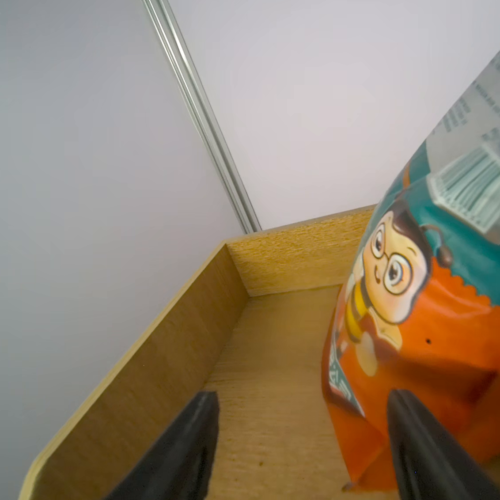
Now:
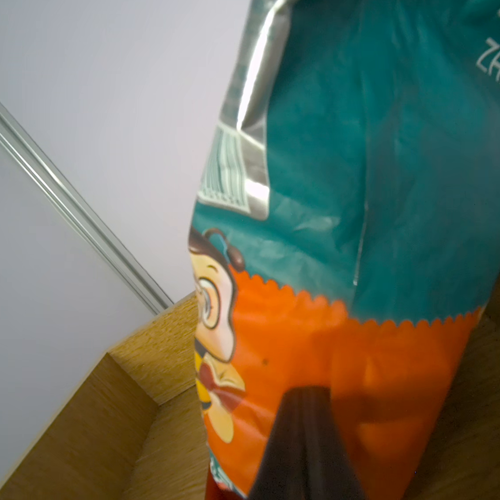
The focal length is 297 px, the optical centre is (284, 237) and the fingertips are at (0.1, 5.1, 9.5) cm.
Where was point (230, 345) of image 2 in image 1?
[403, 314]
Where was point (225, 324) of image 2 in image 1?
[408, 297]
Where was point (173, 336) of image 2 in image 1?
[279, 250]
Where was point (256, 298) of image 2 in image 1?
[446, 291]
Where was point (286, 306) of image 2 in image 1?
[476, 310]
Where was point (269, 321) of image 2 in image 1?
[452, 313]
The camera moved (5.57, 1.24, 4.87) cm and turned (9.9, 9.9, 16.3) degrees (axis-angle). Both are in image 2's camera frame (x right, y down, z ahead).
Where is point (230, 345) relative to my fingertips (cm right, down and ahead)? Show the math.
Match in image 1: (403, 314)
Lens distortion: small
Corrected for the turn = (403, 314) rotated by (-9.9, -9.9, -16.3) degrees = (375, 335)
Shift in x = 375 - 230 = 145 px
Pixels from centre = 375 - 284 = 91 px
Depth = (focal length * move right - pixels from centre * move ahead) / shift = (297 * 5.57 - 91 * 4.87) / 145 = (1654.29 - 443.17) / 145 = 1211.12 / 145 = 8.4 cm
Right of the camera ≈ -1.5 cm
Down from the camera ≈ 2.8 cm
Offset = (right, down, depth) - fingertips = (-1.5, 2.8, 8.4) - (0.1, 5.1, 9.5) = (-1.6, -2.3, -1.1) cm
Would closing now pinch that exact spot? no
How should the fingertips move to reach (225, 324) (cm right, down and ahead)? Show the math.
Match in image 1: (408, 297)
Lens distortion: small
Corrected for the turn = (408, 297) rotated by (-9.9, -9.9, -16.3) degrees = (374, 317)
Shift in x = 374 - 225 = 149 px
Pixels from centre = 374 - 284 = 90 px
Depth = (focal length * move right - pixels from centre * move ahead) / shift = (297 * 5.57 - 90 * 4.87) / 149 = (1654.29 - 438.3) / 149 = 1215.99 / 149 = 8.2 cm
Right of the camera ≈ -1.6 cm
Down from the camera ≈ 2.2 cm
Offset = (right, down, depth) - fingertips = (-1.6, 2.2, 8.2) - (0.1, 5.1, 9.5) = (-1.7, -2.9, -1.3) cm
Would closing now pinch that exact spot? no
